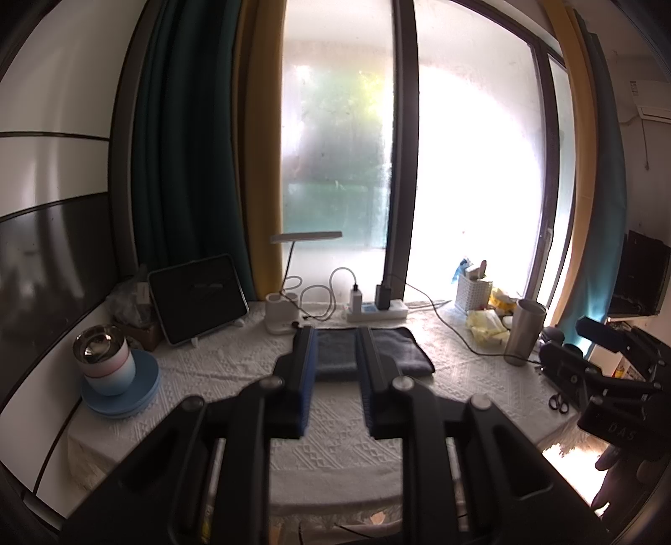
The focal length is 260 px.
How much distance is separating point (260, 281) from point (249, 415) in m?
0.690

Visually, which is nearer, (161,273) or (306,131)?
(161,273)

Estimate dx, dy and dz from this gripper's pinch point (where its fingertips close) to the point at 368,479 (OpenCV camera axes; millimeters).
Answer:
(50, 256, 141)

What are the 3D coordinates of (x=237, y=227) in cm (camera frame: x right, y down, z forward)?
(-25.1, -11.8, 63.3)

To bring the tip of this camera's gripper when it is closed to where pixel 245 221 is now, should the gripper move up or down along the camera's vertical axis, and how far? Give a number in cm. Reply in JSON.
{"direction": "up", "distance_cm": 17.1}

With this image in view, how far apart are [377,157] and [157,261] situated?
0.767m

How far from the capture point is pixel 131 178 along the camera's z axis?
19.17 inches

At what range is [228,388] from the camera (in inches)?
16.79

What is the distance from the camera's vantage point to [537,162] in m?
0.829

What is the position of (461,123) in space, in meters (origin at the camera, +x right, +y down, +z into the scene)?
(0.471, -0.548, 0.744)

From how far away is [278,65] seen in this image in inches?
18.61

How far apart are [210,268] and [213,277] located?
0.97 inches

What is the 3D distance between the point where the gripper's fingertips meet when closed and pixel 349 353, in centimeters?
45.1

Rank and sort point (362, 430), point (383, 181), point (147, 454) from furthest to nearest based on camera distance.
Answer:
point (383, 181) → point (362, 430) → point (147, 454)

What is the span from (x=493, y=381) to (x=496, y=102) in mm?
1022

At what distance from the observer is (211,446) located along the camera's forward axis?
2.41 inches

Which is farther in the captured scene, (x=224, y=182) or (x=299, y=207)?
(x=299, y=207)

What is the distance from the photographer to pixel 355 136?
2.468ft

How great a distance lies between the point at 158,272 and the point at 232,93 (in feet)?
1.509

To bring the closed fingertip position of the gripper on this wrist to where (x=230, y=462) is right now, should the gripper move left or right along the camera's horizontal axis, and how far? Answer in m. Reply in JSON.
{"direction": "left", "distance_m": 0.025}

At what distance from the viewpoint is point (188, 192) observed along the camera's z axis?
23.35 inches

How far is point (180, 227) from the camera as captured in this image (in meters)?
0.613

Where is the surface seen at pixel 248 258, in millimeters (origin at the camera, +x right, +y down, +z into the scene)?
(-239, -41, 693)

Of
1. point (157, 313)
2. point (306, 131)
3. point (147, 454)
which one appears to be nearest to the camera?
point (147, 454)

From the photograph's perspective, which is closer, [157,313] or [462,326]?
[157,313]

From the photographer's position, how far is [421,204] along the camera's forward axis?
83.5cm

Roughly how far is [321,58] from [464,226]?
0.801 m
